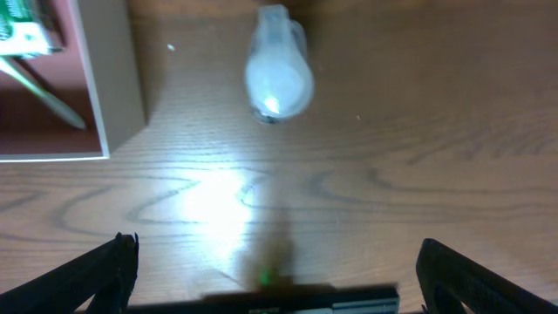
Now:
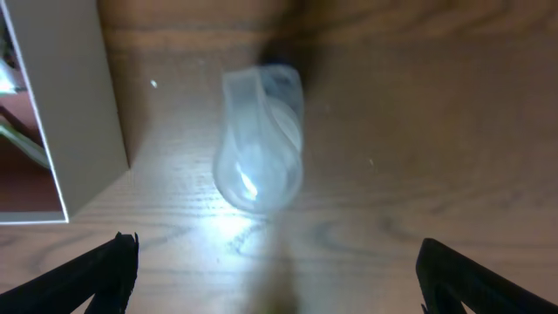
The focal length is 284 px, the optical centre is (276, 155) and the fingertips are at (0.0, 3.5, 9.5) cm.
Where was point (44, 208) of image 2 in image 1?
[81, 150]
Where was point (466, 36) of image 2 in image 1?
[436, 7]
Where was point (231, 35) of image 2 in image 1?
[239, 3]
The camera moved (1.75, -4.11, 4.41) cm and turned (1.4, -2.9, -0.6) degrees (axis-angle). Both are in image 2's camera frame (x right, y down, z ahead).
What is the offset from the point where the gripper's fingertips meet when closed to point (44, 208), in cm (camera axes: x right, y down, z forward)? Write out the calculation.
Same point in image 1: (81, 150)
Lens distortion: small
Without the rotation = (81, 150) rotated by (-1.4, 2.9, 0.6) degrees = (102, 155)
Shift in x = 102 - 44 = 58 px
Pixels from centre = 102 - 276 = -174 px
Depth = (focal length * move right - pixels from centre * move ahead) / shift = (284 * 1.75 - (-174) * 4.41) / 58 = (497 - (-767.34)) / 58 = 1264.34 / 58 = 21.8 cm
Right of the camera ~ -18.1 cm
Down from the camera ~ 4.1 cm
From the fingertips = (right, down, depth) - fingertips = (-18.1, 4.1, 21.8) - (0.0, 3.5, 9.5) = (-18.1, 0.6, 12.3) cm
Would closing now pinch that exact spot? no
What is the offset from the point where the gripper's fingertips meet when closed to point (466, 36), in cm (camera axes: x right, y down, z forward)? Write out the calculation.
Same point in image 1: (436, 7)
Lens distortion: small
Without the rotation = (436, 7) rotated by (-1.4, 2.9, 0.6) degrees = (455, 13)
Shift in y = 13 - 36 = -23 px
Pixels from centre = 13 - 155 = -142 px
Depth = (focal length * move down - pixels from centre * move ahead) / shift = (284 * (-4.11) - (-142) * 4.41) / (-23) = (-1167.24 - (-626.22)) / (-23) = -541.02 / (-23) = 23.5 cm
Right of the camera ~ 15.9 cm
Down from the camera ~ -10.0 cm
From the fingertips = (right, down, depth) - fingertips = (15.9, -10.0, 23.5) - (0.0, 3.5, 9.5) = (15.9, -13.5, 14.0) cm
Would closing now pinch that exact spot? no
